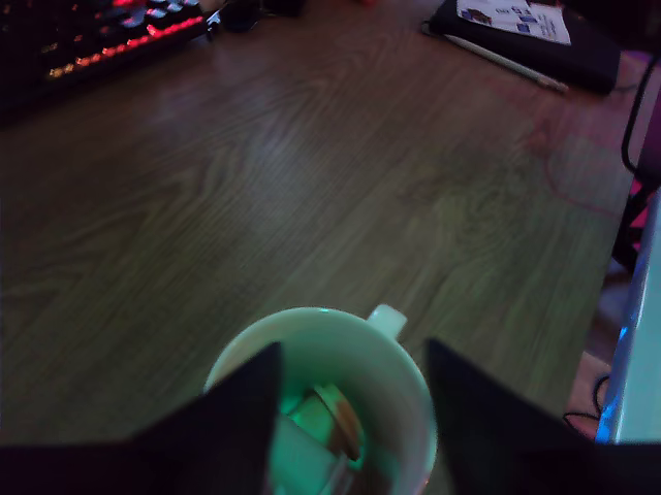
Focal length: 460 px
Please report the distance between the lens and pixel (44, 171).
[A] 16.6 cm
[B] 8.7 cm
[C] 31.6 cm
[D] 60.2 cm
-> C
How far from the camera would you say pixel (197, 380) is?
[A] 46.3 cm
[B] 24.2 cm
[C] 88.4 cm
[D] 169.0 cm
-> B
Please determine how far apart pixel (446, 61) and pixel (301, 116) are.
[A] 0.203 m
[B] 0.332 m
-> A
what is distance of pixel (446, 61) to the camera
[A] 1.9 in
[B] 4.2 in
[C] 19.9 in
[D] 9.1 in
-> C
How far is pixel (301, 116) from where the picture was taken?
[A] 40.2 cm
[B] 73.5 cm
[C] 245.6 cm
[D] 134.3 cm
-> A
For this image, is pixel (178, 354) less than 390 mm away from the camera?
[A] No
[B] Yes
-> B
